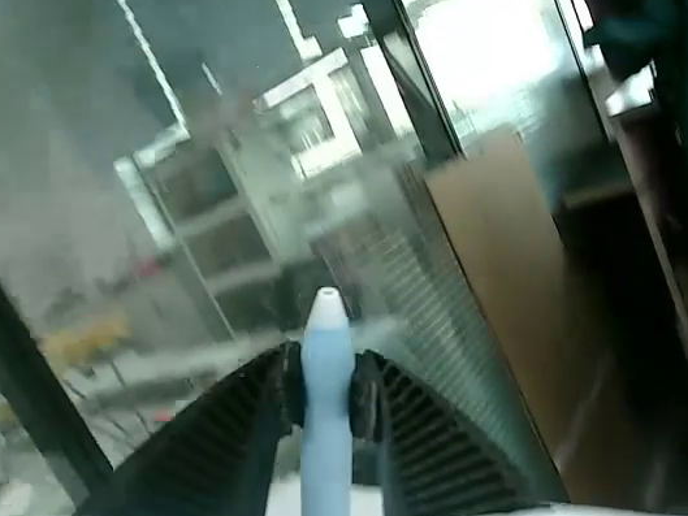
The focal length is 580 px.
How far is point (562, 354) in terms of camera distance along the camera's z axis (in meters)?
1.533

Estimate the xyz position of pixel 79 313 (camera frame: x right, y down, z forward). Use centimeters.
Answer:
(-31.4, 6.7, 70.5)

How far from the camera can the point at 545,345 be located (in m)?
1.484

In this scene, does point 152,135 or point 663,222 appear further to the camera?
point 663,222

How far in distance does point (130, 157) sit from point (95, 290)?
0.189m

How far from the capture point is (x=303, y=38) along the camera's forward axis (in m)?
1.089

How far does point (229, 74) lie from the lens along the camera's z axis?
0.950 metres

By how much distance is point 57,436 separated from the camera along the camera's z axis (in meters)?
0.665

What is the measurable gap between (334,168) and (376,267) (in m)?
0.200

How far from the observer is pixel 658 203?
1172 mm

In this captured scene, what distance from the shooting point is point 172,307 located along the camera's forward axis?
79.5cm

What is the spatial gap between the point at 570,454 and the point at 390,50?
1059 millimetres

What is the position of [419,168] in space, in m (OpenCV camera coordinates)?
(0.162, -0.193, 1.264)

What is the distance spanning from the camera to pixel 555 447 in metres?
1.409

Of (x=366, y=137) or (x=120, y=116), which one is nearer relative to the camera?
(x=120, y=116)

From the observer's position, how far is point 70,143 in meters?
0.739

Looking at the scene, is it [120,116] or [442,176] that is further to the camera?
[442,176]

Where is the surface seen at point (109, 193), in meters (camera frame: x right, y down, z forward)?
(-0.300, -0.083, 0.763)

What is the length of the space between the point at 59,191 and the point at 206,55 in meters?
0.338

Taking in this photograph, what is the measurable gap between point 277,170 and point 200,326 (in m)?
0.304

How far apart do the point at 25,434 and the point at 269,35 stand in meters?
0.728
